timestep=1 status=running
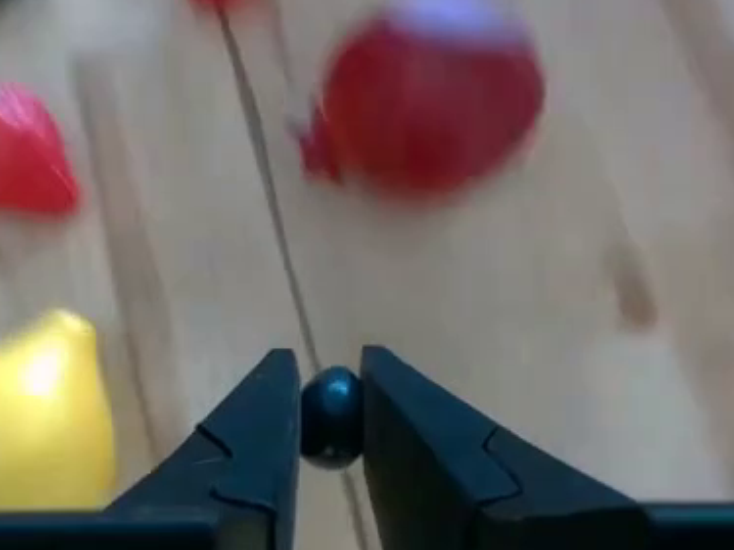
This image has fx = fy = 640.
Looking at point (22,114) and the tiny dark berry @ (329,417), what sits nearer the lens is the tiny dark berry @ (329,417).
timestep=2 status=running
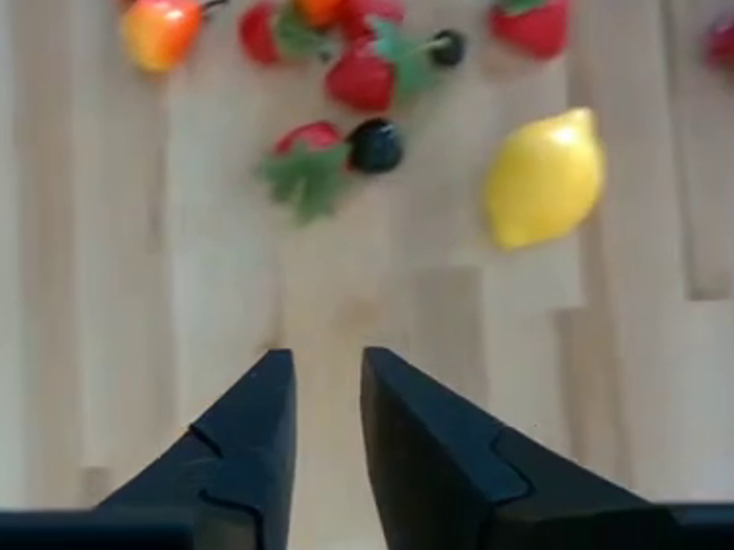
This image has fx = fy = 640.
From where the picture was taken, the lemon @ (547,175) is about 25 cm away.
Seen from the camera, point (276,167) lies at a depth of 25 cm.
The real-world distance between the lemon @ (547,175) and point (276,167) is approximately 10 cm.
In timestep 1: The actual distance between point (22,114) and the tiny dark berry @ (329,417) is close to 10 cm.
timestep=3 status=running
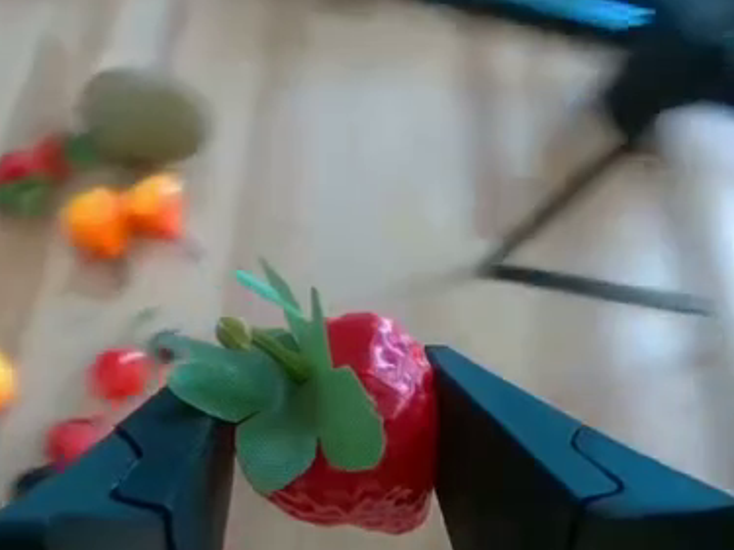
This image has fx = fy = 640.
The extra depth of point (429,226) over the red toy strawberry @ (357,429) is 31 cm.
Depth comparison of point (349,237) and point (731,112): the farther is point (731,112).
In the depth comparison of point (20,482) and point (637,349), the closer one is point (20,482).
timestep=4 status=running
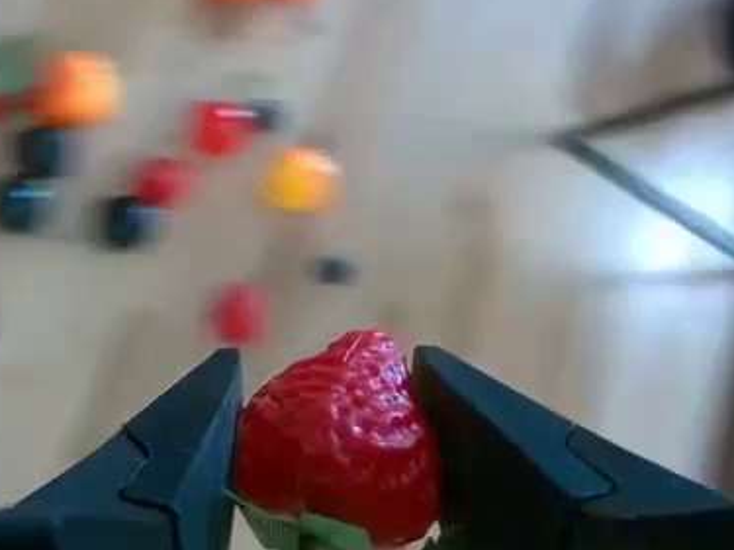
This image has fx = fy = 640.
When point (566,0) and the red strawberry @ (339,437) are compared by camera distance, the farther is point (566,0).
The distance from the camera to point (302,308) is 31 cm.
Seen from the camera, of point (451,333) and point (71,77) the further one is point (451,333).
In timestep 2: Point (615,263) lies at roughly 29 cm from the camera.
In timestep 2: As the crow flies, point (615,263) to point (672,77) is 9 cm.
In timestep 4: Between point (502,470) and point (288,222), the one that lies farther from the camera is point (288,222).
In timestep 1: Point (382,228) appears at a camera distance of 17 cm.
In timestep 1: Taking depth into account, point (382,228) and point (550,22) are 8 cm apart.
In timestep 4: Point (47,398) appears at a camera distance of 25 cm.
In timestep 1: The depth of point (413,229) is 17 cm.
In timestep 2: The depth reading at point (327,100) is 28 cm.
